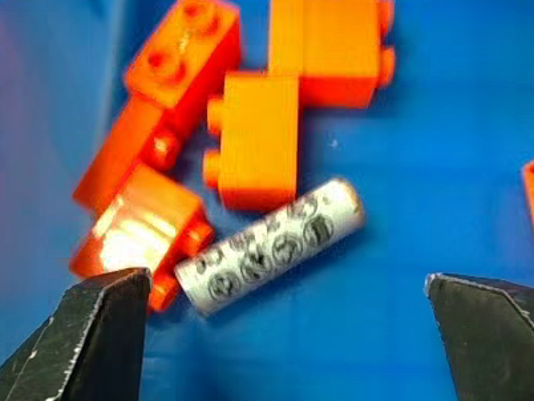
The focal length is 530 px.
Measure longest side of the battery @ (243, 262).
It comes to about 45mm.
